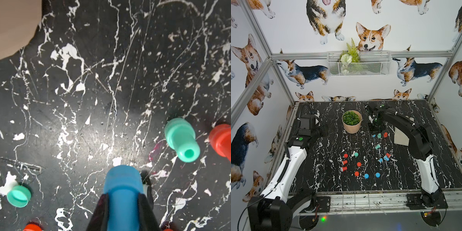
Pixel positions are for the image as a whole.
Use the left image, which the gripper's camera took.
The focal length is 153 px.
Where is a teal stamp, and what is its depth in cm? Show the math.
Position in the image: (181, 139)
Edge pixels: (173, 118), (190, 162)
Apparent span = √((190 - 173)² + (162 - 118)²) = 47 px
True span ≈ 3.9 cm
Distance = focal length × true span / apparent span = 153 × 3.9 / 47 = 12.7 cm
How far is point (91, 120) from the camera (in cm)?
15.7
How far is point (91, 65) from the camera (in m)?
0.138
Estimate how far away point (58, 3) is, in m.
0.123
